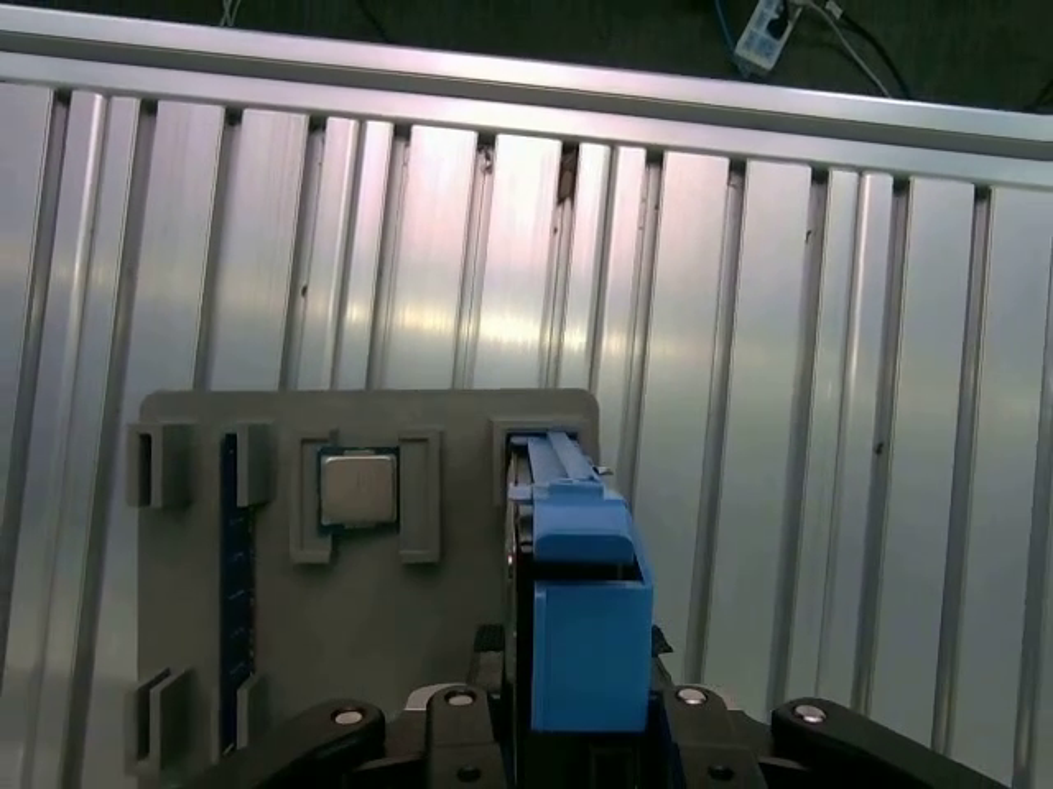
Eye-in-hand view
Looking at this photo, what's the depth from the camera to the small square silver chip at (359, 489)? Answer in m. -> 0.283 meters
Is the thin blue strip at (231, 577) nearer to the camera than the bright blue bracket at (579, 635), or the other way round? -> the bright blue bracket
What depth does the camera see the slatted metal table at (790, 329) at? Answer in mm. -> 308 millimeters
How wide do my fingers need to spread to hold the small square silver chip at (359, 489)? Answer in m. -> 0.031 meters
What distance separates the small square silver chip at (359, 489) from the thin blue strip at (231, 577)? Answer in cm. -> 6.3 centimeters
